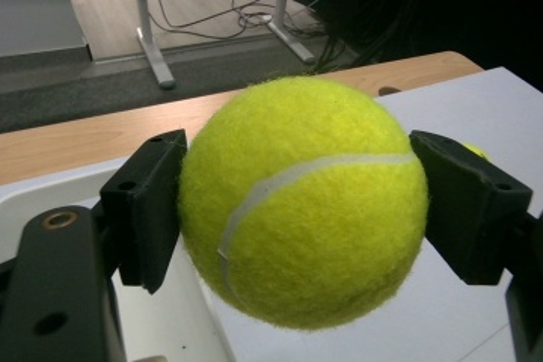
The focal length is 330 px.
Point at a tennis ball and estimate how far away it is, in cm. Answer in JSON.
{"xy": [303, 189], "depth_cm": 7.3}
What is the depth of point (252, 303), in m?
0.083
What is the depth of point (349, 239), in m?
0.074
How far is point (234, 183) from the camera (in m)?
0.078
